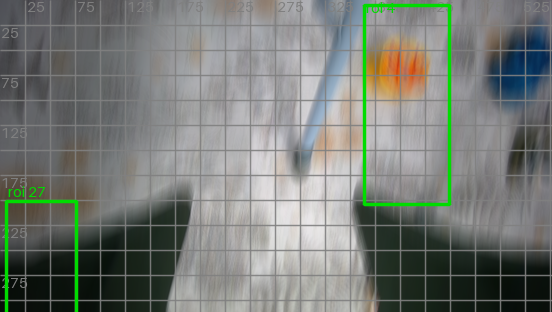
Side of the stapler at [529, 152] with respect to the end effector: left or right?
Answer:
right
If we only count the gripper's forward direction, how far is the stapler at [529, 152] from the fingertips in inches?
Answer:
~6.6 inches
